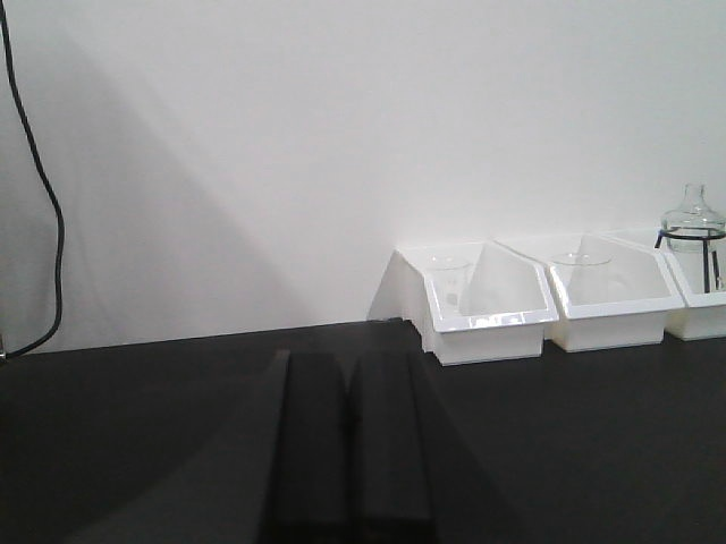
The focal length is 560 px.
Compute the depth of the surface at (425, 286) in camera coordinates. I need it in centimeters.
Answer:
68.9
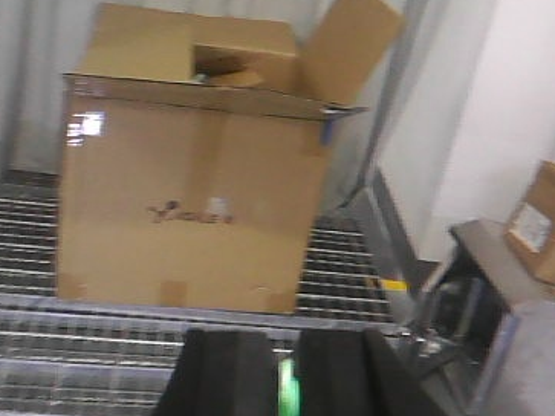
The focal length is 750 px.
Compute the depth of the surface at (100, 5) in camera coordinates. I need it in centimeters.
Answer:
187.3
